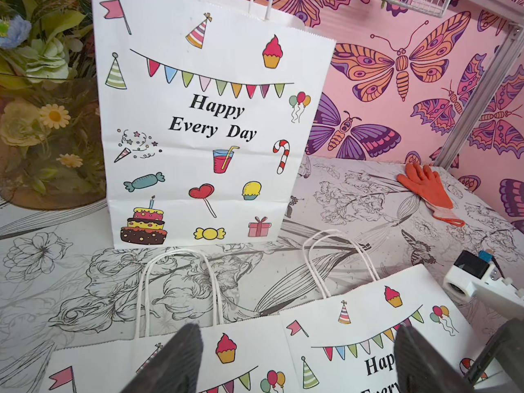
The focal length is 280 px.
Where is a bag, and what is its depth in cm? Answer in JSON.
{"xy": [211, 78], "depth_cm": 25.6}
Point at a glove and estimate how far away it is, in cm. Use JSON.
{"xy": [421, 180], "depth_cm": 71.2}
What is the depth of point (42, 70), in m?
0.290
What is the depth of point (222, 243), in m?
0.380
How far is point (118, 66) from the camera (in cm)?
22.9
